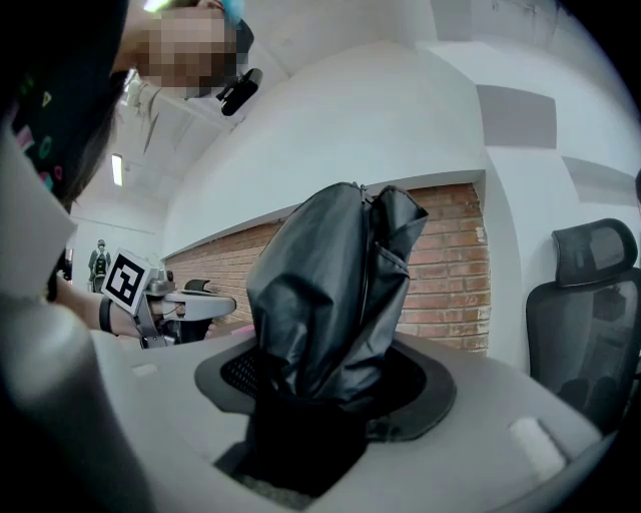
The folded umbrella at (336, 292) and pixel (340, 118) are 0.900 meters apart.
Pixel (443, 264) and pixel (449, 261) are 0.027 meters apart.
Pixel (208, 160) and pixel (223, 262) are 1.386 meters apart.
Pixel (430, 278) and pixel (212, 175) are 1.966 meters apart.
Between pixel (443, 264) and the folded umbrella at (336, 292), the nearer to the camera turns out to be the folded umbrella at (336, 292).
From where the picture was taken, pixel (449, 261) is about 0.480 meters away.
